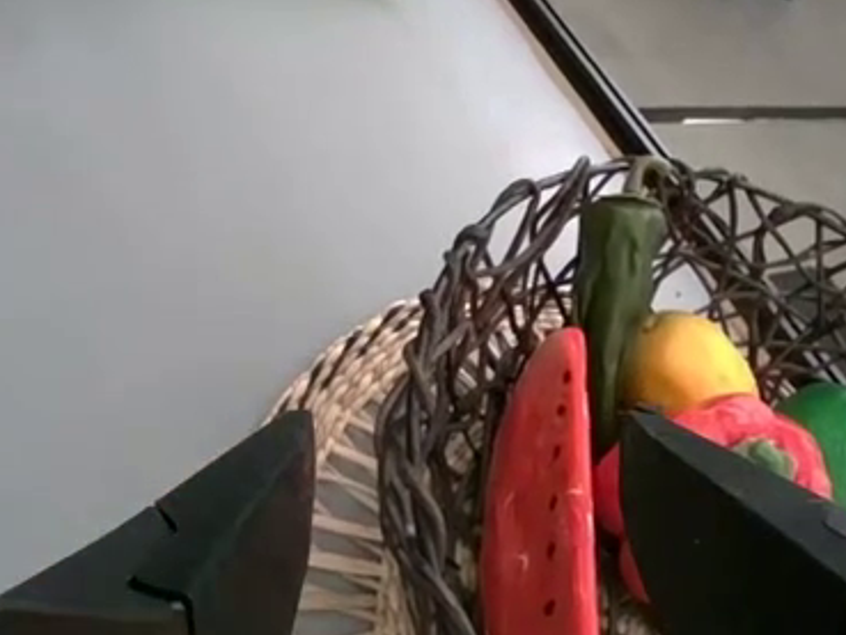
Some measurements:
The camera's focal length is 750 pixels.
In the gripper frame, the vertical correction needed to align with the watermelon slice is 4.0 inches down.
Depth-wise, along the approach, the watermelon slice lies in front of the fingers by 4.0 inches.
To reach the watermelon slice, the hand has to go right.
